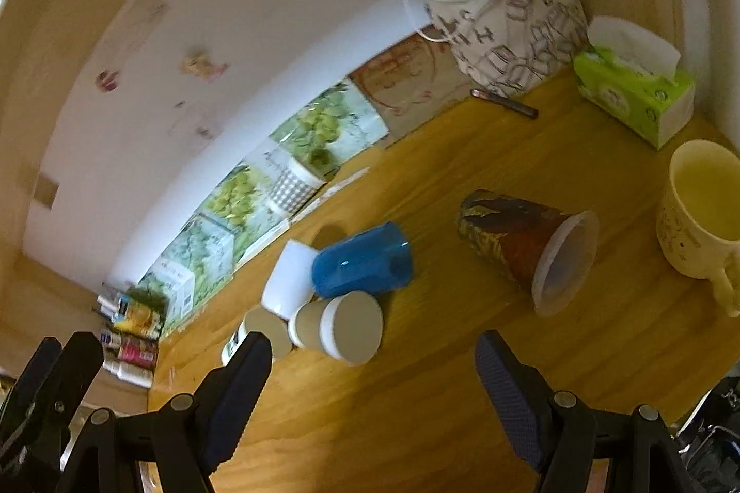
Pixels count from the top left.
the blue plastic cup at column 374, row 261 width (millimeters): 63
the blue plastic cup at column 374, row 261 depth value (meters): 0.308
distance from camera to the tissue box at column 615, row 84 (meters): 0.227
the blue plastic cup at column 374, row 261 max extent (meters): 0.110
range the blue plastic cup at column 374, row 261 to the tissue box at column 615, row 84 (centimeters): 32.1
